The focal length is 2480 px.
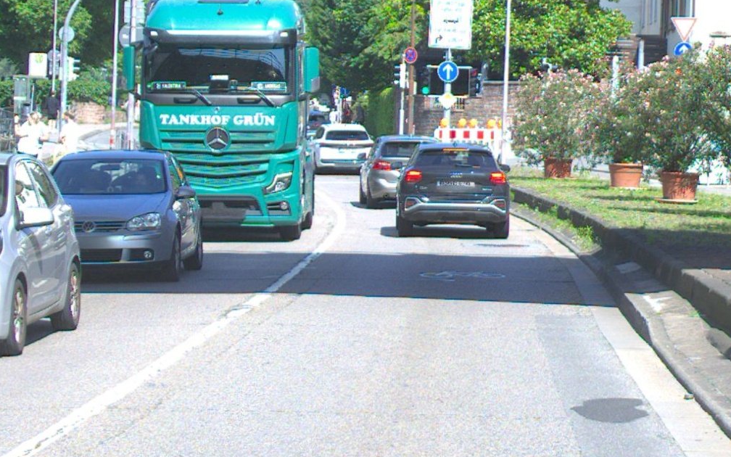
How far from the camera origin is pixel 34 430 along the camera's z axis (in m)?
13.3

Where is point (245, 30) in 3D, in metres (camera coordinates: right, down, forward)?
(-1.81, -2.96, 37.66)

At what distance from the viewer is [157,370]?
1685cm

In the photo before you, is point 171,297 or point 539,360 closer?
point 539,360

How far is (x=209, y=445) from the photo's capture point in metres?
12.8

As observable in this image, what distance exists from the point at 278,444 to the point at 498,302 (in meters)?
11.7

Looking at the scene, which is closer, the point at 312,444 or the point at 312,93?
the point at 312,444

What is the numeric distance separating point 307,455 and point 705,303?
9738 mm

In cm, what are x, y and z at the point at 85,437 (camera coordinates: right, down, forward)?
(-145, 107, 1296)

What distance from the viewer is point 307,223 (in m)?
37.6

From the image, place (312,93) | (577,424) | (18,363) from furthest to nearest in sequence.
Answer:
(312,93) > (18,363) > (577,424)

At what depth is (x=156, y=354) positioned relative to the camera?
1814 centimetres

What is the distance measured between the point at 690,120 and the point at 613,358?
29.2 meters

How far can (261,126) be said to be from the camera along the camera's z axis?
1472 inches

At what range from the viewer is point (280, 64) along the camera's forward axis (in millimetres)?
39419

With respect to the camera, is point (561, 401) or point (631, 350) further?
point (631, 350)

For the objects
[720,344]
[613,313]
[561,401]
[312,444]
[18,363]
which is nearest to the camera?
[312,444]

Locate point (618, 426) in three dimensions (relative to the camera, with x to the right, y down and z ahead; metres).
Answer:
(1.43, 1.11, 13.99)

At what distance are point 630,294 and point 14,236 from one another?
29.8 ft

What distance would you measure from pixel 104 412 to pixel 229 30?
2388 centimetres

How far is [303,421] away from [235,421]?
383mm

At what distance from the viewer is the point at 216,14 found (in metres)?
37.7

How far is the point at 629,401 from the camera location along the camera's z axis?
50.3 ft
